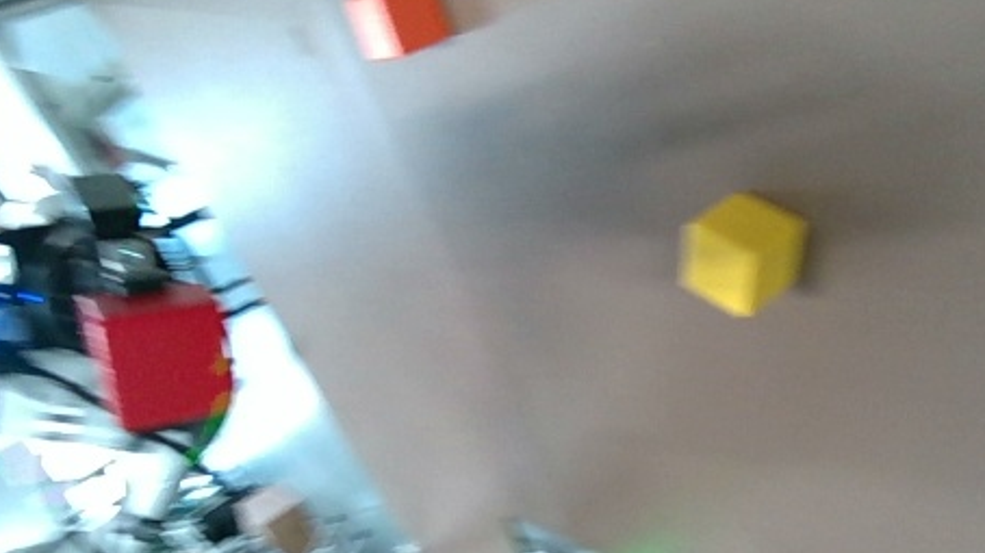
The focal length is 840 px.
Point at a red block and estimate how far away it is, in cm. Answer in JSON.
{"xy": [400, 20], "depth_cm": 63.1}
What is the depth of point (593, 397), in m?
0.80
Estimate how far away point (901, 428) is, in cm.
53.4
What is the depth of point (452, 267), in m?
0.87
